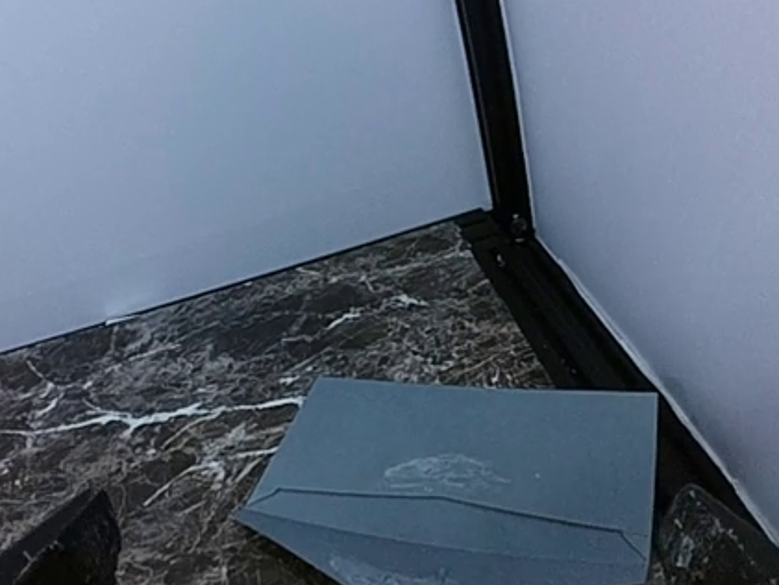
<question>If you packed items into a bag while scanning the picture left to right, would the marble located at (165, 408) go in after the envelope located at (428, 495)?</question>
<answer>no</answer>
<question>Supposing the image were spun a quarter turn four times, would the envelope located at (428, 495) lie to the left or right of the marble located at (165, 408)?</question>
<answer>right</answer>
